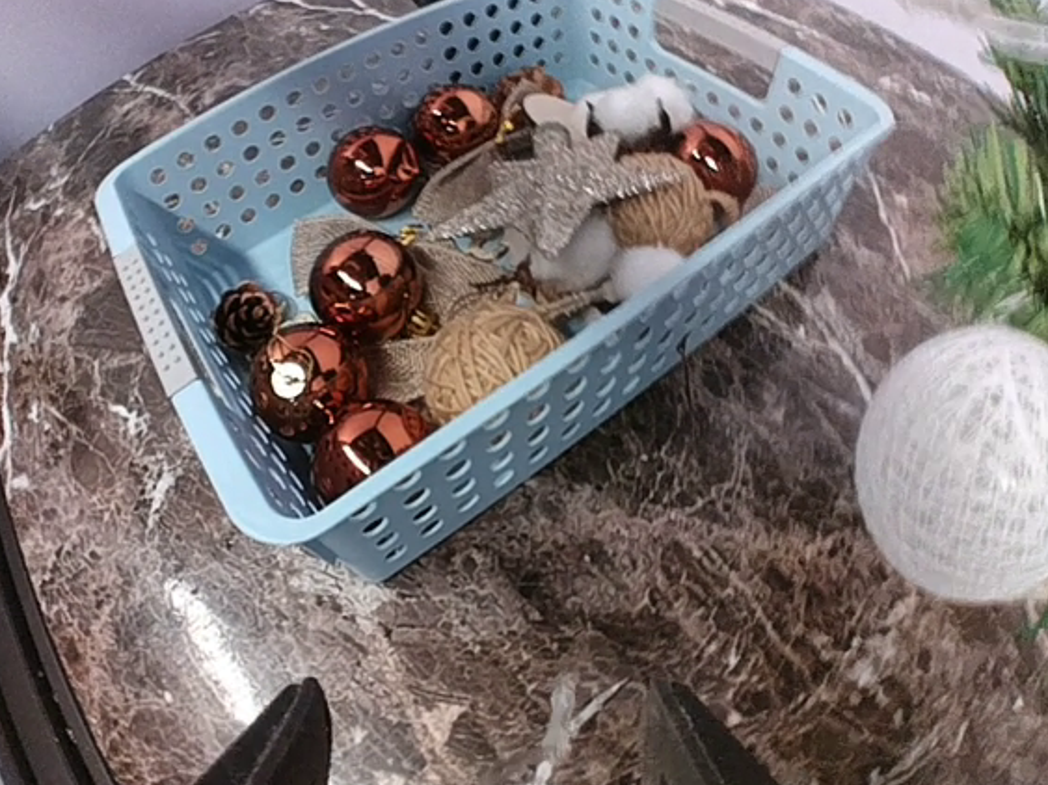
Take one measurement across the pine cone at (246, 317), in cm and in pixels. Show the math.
Real size ≈ 2.7 cm
Edge pixels: (232, 346), (261, 289)
Apparent size = sqrt((261 - 232)^2 + (346 - 289)^2) = 64 px
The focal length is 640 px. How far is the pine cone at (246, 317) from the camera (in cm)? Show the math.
Depth = focal length * real size / apparent size = 640 * 2.7 / 64 = 27.0 cm
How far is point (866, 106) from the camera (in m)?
0.221
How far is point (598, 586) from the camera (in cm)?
21.7
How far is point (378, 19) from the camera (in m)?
0.452
